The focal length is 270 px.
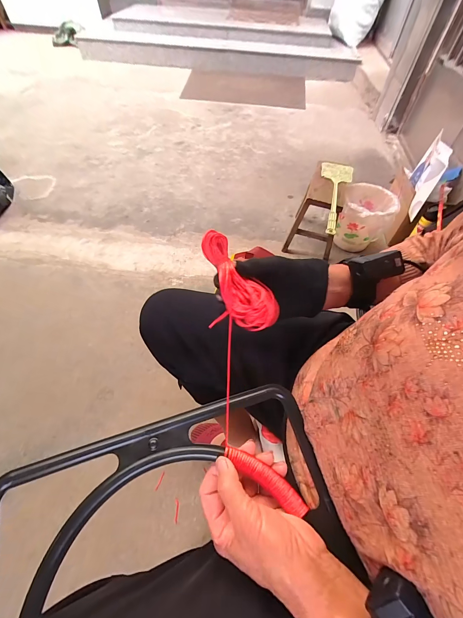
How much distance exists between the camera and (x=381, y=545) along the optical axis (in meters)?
0.196

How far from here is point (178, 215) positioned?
1.383 meters

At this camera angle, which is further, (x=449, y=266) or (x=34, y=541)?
(x=34, y=541)

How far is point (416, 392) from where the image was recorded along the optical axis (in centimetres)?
18.8

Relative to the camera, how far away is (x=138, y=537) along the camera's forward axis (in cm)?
65.8

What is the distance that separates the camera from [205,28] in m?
2.035

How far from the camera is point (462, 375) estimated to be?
0.552 feet

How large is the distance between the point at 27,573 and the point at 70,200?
1.451 metres

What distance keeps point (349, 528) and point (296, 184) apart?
157.3 cm

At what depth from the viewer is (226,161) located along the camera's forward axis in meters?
1.625

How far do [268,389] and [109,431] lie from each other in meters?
0.748

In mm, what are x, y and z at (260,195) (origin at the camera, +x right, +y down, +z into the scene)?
(166, -634, 1503)

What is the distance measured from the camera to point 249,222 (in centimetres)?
138.3

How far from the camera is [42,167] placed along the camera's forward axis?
1536 mm

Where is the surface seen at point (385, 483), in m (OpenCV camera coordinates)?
(0.116, 0.131, 0.198)

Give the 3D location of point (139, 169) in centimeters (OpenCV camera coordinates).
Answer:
(-56.9, -86.9, 168.8)

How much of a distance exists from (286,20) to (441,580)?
254.2 centimetres

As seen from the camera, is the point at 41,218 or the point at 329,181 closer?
the point at 329,181

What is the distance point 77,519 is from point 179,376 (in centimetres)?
27.8

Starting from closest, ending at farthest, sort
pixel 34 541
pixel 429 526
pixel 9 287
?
pixel 429 526, pixel 34 541, pixel 9 287

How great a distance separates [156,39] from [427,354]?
266.8 centimetres

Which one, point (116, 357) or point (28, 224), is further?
point (28, 224)

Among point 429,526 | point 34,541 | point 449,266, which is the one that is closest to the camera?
point 429,526
